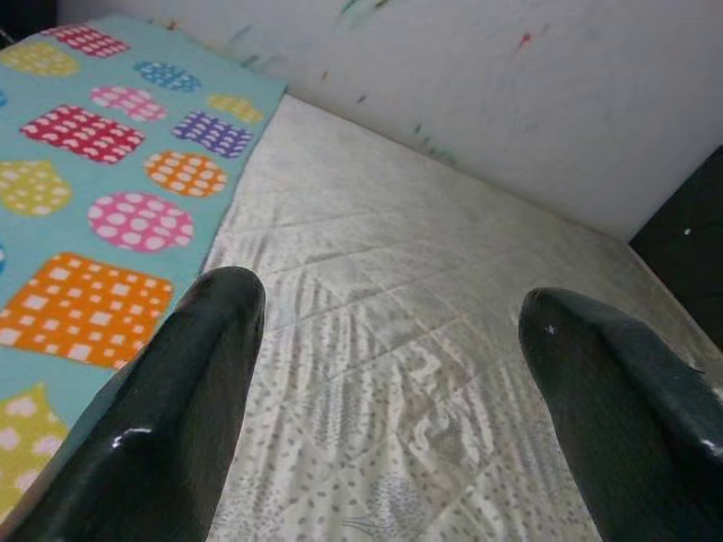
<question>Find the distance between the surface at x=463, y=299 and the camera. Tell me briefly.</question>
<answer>Close to 81.0cm.</answer>
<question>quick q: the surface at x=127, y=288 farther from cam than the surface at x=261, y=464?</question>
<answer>yes</answer>
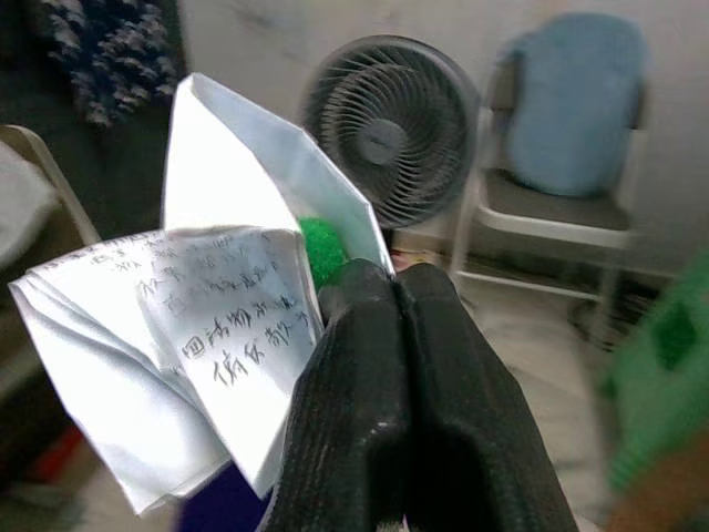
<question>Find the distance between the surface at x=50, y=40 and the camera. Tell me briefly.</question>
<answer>Close to 91.4cm.</answer>
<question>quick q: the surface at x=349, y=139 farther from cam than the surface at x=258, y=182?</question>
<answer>yes</answer>
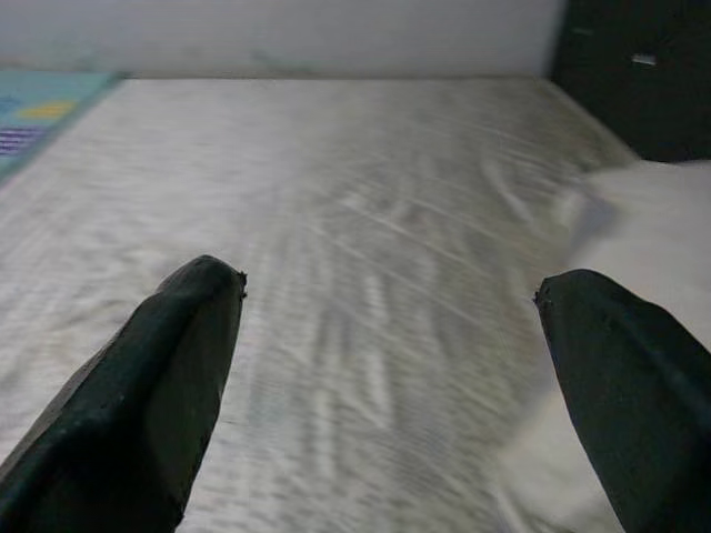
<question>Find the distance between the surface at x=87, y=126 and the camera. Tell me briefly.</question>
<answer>Close to 101.8cm.</answer>
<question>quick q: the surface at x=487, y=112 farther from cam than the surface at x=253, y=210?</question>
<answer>yes</answer>
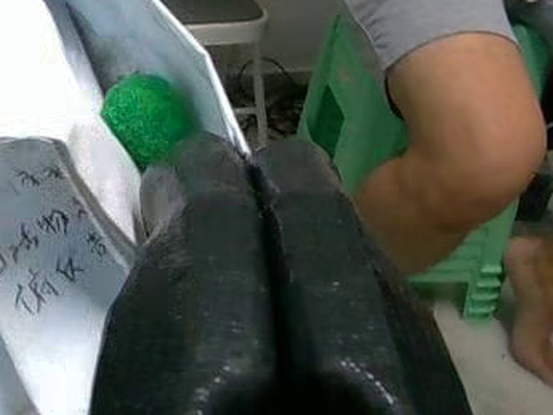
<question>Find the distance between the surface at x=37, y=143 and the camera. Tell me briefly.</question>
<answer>Close to 9.4cm.</answer>
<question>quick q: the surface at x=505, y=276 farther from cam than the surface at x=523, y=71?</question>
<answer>yes</answer>
